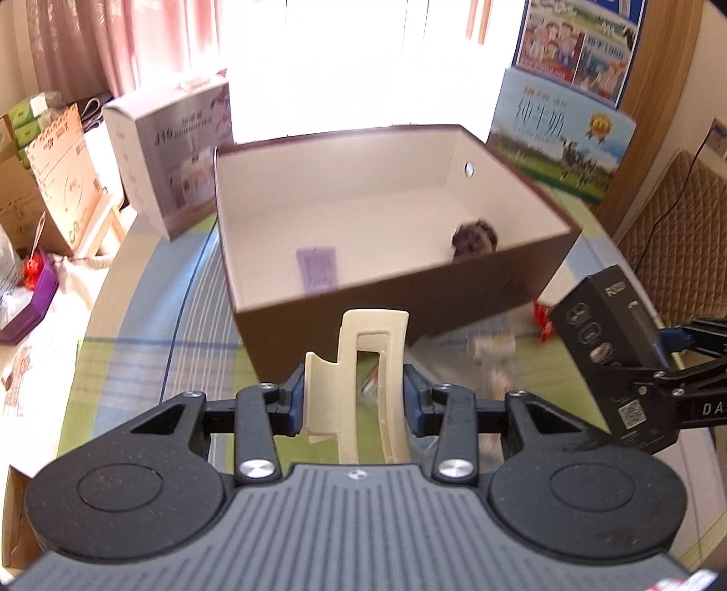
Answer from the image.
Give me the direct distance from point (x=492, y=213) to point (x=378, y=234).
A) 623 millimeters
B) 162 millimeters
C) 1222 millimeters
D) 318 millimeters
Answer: B
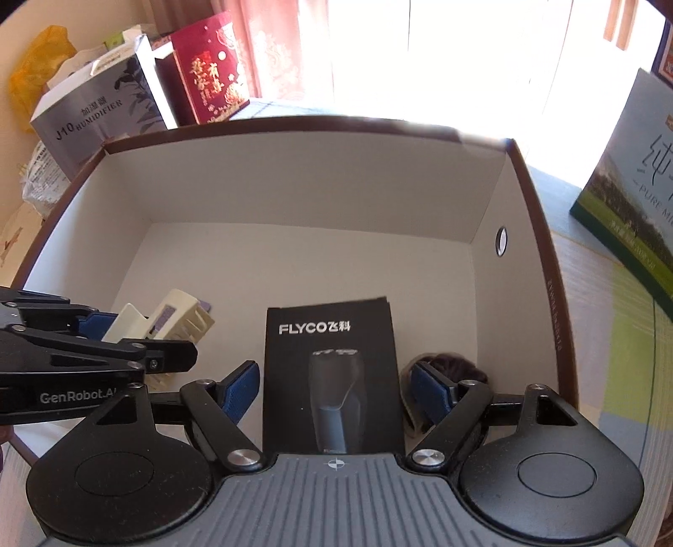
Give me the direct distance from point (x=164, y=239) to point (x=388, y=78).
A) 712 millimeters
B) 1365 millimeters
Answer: B
